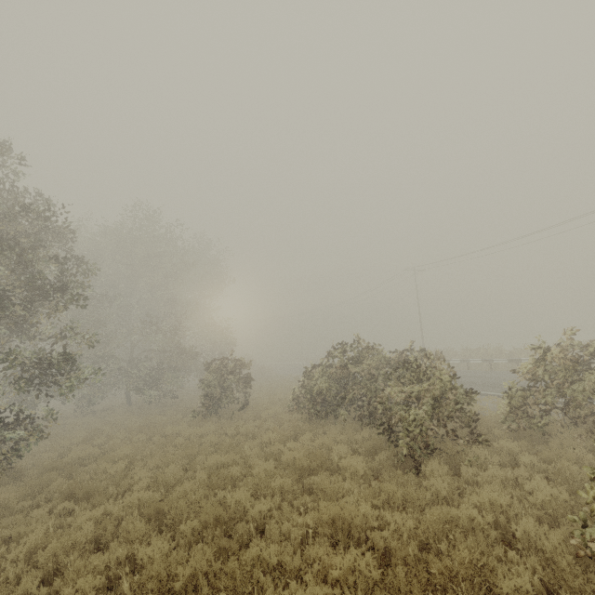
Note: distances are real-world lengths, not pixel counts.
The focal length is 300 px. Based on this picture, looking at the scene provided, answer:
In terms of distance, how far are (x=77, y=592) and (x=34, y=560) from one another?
5.79 feet

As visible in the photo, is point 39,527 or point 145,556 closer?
point 145,556

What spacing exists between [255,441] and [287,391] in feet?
41.4

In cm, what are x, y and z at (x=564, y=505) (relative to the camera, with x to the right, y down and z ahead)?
(454, 353, 506)

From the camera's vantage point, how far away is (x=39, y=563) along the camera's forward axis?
204 inches

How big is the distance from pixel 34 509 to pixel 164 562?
6.29m

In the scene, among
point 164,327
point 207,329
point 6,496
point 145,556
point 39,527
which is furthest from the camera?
point 207,329

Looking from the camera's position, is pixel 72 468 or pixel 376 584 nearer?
pixel 376 584

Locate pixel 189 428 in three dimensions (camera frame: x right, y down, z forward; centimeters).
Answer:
(-514, 619, 1411)

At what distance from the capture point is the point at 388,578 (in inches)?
154

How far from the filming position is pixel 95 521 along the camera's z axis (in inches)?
260

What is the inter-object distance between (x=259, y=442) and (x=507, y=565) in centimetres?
865

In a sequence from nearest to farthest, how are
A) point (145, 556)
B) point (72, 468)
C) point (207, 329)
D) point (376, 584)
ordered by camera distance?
point (376, 584)
point (145, 556)
point (72, 468)
point (207, 329)

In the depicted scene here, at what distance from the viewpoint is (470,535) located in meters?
4.79

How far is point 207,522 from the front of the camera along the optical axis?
18.8ft

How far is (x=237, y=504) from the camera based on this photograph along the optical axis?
6516mm

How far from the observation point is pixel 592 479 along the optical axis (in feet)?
12.7

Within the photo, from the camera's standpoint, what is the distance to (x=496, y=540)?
4.79 meters

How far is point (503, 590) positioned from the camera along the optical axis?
3.58 meters

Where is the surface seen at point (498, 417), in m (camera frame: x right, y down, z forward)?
(6.88, 4.11, 10.16)

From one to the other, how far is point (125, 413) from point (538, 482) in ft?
75.3

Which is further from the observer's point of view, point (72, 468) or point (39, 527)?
point (72, 468)
